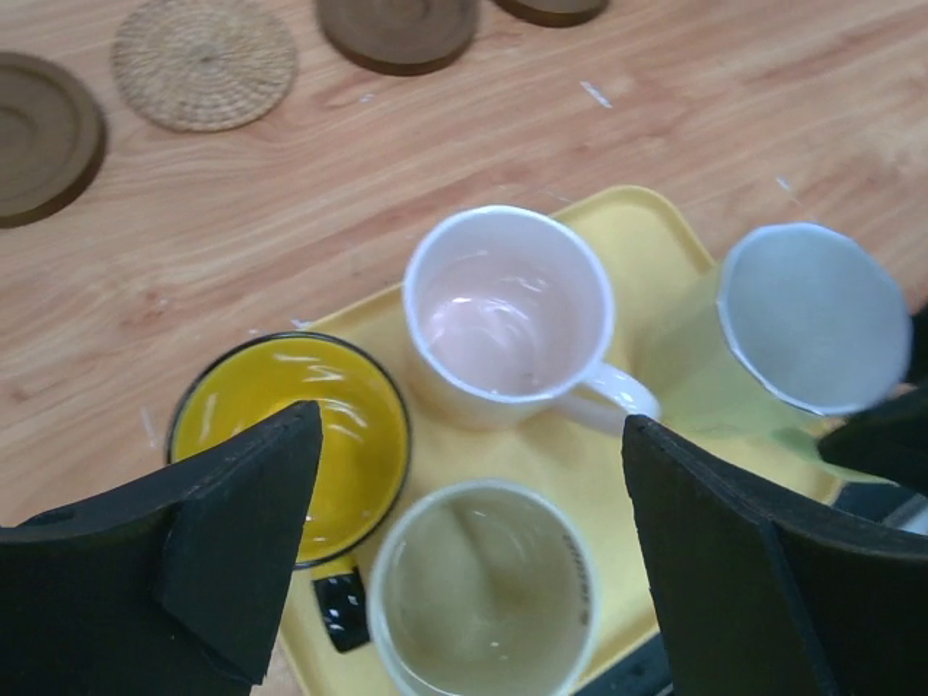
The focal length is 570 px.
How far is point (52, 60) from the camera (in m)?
0.338
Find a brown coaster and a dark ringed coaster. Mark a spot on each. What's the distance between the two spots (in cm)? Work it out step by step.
Brown coaster: at (197, 64), depth ~ 34.6 cm
Dark ringed coaster: at (52, 126), depth ~ 31.6 cm
Difference in the image plane ~ 8.4 cm
Depth difference = 34.6 - 31.6 = 3.0 cm
Distance = sqrt(difference in the image plane**2 + depth difference**2) = sqrt(8.4**2 + 3.0**2) = 8.9 cm
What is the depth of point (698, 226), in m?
0.367
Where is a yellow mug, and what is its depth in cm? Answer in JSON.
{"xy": [276, 370], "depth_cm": 23.1}
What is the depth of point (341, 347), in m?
0.222
